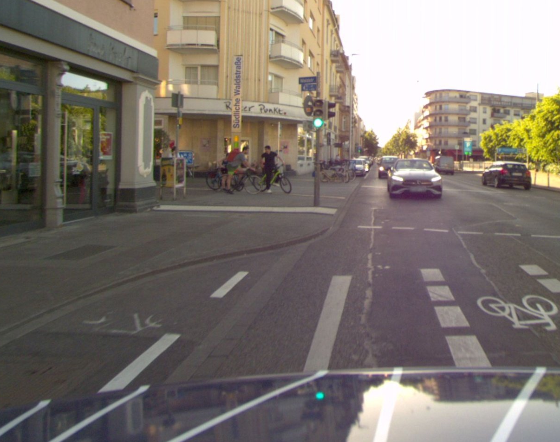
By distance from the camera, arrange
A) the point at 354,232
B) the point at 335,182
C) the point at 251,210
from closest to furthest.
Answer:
the point at 354,232
the point at 251,210
the point at 335,182

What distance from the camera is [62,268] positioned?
22.6 ft

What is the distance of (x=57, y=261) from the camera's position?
23.7ft

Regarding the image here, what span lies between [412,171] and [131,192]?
9.07 m

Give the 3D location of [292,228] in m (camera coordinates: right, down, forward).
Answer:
(0.33, 0.16, 9.55)

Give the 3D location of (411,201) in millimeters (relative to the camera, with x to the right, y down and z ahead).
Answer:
(4452, -607, 13966)

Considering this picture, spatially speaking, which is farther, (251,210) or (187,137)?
(187,137)

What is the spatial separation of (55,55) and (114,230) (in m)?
3.36

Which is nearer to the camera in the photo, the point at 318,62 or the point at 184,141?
the point at 184,141

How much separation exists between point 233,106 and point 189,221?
475 inches

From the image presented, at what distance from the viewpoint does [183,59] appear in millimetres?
26621

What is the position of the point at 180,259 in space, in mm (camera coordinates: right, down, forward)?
(-1381, 529, 7169)

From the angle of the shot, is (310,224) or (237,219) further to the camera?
(237,219)

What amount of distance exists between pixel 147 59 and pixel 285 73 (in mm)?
19282

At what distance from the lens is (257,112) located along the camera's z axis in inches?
967

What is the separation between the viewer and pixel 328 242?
8360 millimetres

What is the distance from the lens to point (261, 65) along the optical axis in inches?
1047

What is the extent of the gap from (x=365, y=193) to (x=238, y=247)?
10.2 meters

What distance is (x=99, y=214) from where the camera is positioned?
1055 centimetres

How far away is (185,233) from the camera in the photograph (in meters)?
9.27

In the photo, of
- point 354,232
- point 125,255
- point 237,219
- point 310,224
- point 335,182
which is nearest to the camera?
point 125,255

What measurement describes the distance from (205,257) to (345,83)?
59.6m

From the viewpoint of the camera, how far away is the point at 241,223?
10370 mm
